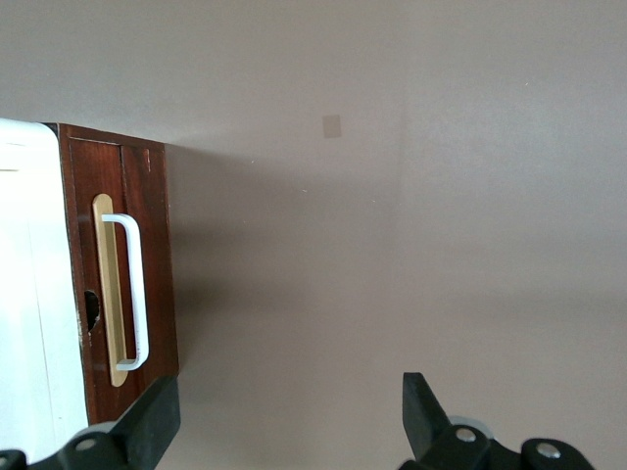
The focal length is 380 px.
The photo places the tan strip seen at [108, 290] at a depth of 0.39 m.
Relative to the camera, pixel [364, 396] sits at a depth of 0.58 m.
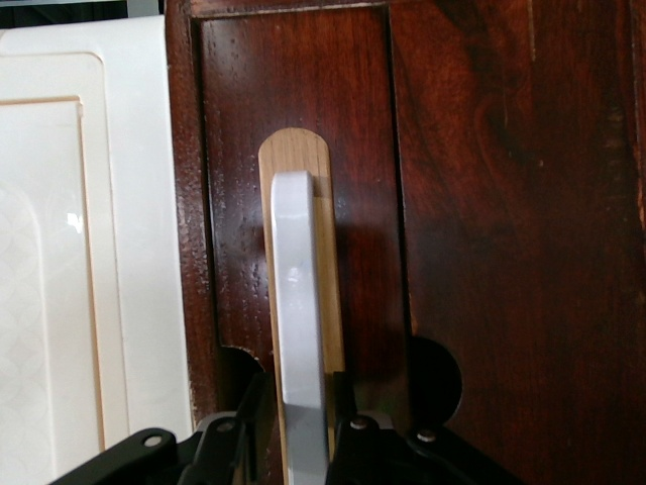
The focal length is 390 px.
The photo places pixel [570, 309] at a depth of 0.16 m.
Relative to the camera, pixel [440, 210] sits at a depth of 0.16 m.
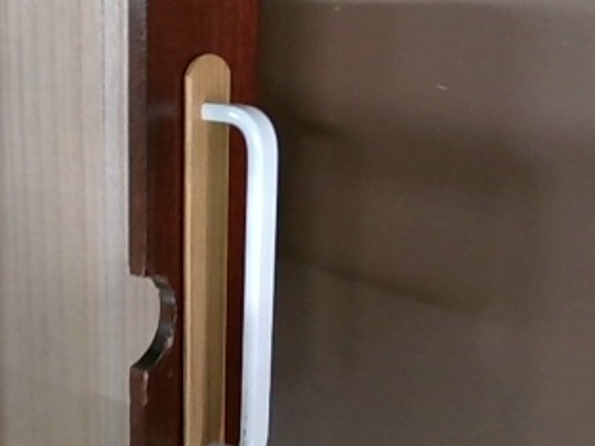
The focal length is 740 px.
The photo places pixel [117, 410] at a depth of 0.43 m.
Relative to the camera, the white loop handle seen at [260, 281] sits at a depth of 0.32 m.
